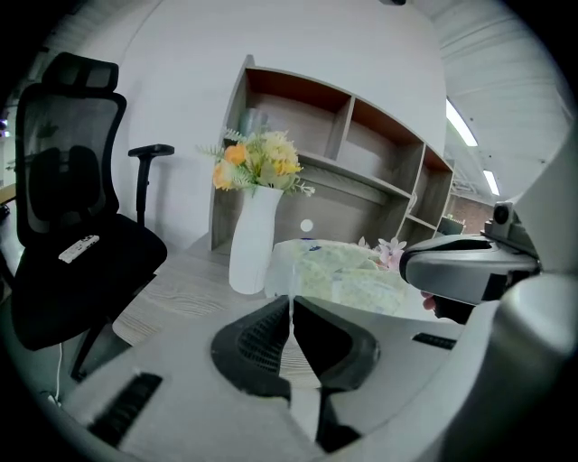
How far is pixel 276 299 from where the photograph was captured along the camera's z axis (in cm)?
10.1

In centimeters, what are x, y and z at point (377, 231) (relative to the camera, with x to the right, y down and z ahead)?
(38.3, 0.8, 52.9)

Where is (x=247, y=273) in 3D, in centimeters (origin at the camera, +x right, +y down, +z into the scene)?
(-8.6, 9.5, 27.7)

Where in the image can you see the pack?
(348, 275)

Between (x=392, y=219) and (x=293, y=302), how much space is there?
54.0 cm

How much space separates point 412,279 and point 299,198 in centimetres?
45.3

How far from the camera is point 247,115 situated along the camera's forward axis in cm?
32.5

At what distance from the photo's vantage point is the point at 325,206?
51.4 centimetres

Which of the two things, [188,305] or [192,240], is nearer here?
[188,305]

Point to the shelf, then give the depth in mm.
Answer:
(361, 154), 446 mm

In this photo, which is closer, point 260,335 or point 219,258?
point 260,335

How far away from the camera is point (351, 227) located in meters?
0.552

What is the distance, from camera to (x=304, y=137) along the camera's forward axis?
423 millimetres

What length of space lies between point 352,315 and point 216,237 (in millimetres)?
458

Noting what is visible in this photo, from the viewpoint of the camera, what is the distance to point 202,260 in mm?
358

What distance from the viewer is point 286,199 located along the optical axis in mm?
498

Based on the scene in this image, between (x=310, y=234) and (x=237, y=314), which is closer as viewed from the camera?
(x=237, y=314)

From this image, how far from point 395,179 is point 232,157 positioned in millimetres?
597

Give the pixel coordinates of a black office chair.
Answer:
[73,199]

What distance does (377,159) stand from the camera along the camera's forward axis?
0.453 m
